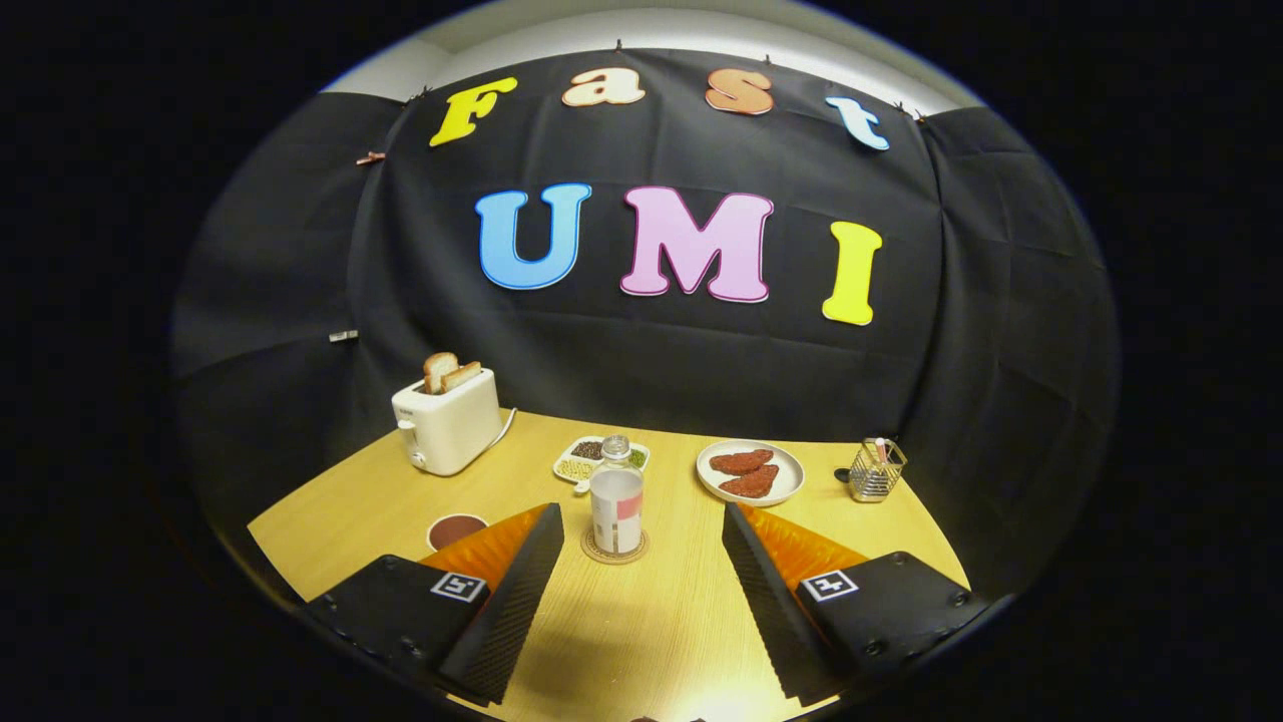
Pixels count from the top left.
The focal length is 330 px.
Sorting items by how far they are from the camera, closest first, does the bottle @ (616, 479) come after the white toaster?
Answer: No
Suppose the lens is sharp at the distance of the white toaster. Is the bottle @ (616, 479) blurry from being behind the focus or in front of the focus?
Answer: In front of the focus
